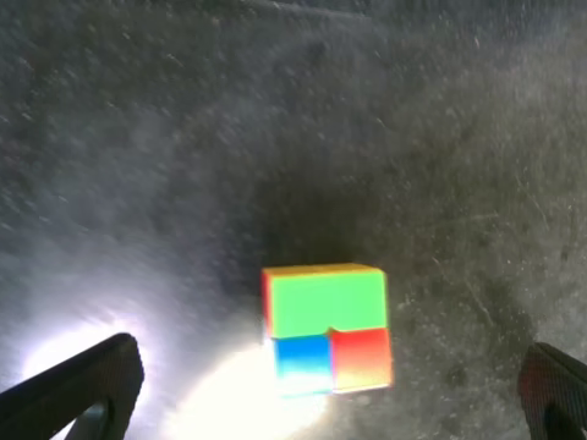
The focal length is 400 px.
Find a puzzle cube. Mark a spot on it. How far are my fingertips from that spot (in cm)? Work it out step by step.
Where the fingertips would meet: pixel (331, 346), depth ≈ 9.9 cm
Puzzle cube: pixel (325, 300), depth ≈ 16.9 cm
Ahead = object depth − fingertip depth = 16.9 − 9.9 = 7.0 cm
Right of the fingertips ≈ -0.2 cm
Down from the fingertips ≈ 0.2 cm
Distance = √(ahead² + right² + down²) = √(7.0² + (-0.2)² + 0.2²) = 7.0 cm
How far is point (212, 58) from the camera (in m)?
0.21
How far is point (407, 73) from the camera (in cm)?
23.5
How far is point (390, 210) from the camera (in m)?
0.23
